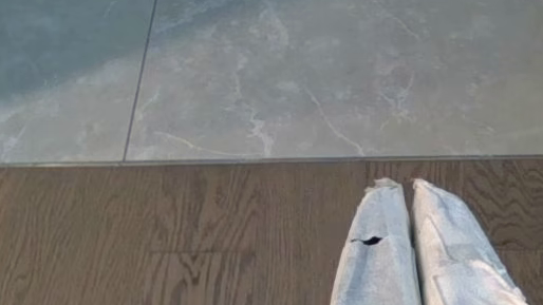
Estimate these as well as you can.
Q1. From the camera, how far is pixel (132,14)?
A1. 42.4 inches.

Q2. Distance from pixel (275,52) to pixel (43,258)?
A2. 16.4 inches.

Q3. distance camera pixel (258,7)
A3. 41.7 inches.

Q4. From this vantage point, how far off is pixel (43,258)?
A4. 33.3 inches.

